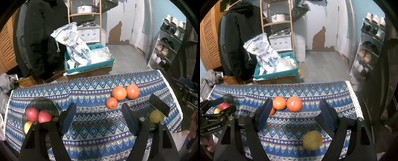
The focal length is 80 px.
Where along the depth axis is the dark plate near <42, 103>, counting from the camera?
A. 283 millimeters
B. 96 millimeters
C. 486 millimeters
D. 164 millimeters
A
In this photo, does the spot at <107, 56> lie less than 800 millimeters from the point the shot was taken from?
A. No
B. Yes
B
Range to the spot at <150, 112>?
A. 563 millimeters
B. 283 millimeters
B
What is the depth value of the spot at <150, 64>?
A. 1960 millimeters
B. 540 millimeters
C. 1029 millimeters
C
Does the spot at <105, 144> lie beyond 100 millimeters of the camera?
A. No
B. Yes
B
